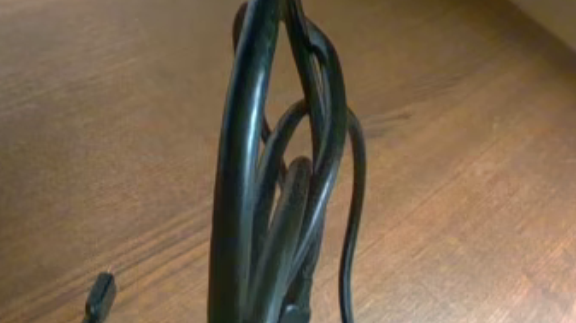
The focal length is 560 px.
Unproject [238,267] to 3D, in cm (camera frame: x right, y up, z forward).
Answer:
(-0.9, -1.8, 9.5)

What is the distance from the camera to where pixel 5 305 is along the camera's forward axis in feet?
1.061

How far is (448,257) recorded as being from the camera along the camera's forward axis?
0.478 meters

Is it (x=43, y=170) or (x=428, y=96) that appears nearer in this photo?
(x=43, y=170)

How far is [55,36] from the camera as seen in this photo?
47.2cm

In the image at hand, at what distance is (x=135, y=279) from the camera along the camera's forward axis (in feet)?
1.194

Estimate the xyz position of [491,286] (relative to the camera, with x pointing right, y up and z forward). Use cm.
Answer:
(16.9, -10.4, 47.5)

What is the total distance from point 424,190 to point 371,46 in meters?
0.195

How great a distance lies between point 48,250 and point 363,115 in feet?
1.057

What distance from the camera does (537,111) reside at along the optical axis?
2.207 ft

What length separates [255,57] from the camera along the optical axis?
103 millimetres

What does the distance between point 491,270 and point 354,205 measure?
0.448 feet

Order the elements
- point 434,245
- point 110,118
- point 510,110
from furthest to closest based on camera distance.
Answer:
point 510,110
point 434,245
point 110,118

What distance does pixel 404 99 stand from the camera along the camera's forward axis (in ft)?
1.949

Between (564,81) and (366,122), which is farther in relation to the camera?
(564,81)

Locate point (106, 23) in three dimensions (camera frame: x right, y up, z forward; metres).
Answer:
(-0.169, 0.129, 0.506)

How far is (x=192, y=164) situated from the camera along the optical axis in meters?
0.440

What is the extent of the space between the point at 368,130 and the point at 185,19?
0.211 metres

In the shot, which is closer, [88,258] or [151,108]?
[88,258]

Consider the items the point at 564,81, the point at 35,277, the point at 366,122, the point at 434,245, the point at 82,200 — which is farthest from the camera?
the point at 564,81

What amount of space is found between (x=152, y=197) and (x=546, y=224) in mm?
377

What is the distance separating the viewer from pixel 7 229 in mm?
352

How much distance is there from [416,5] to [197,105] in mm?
377
